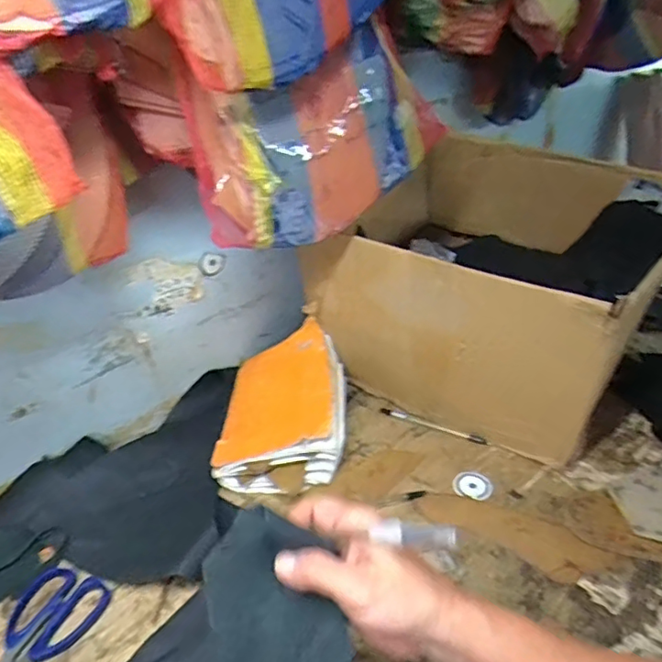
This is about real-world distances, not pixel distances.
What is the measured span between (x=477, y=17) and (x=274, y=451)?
0.513m

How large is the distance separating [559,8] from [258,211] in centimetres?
45.6

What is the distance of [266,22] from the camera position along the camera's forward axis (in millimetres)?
428

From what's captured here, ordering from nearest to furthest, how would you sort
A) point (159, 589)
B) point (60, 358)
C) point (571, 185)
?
point (159, 589) → point (60, 358) → point (571, 185)

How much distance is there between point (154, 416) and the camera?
2.354 feet

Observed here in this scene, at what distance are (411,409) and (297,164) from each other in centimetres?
34.6

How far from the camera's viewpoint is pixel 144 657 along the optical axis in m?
0.483

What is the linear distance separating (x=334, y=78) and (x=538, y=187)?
0.400 meters

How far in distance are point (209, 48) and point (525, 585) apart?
1.739 ft

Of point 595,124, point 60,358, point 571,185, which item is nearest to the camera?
point 60,358

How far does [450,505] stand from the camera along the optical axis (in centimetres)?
59.9

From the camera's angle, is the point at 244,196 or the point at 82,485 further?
the point at 82,485

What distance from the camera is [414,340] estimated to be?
632 mm

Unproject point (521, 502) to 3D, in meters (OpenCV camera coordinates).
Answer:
(0.202, 0.182, 0.598)

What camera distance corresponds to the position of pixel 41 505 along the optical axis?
2.001 feet

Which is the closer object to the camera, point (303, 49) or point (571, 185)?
point (303, 49)

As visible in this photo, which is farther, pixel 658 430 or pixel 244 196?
pixel 658 430

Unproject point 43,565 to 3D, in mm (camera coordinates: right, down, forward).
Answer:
(-284, 232, 558)

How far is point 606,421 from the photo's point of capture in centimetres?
68.8

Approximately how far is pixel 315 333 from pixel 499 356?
0.236 meters

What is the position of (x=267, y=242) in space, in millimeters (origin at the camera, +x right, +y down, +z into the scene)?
(-58, -81, 516)

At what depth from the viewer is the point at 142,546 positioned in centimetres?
59.2

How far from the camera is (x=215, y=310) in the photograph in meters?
0.730
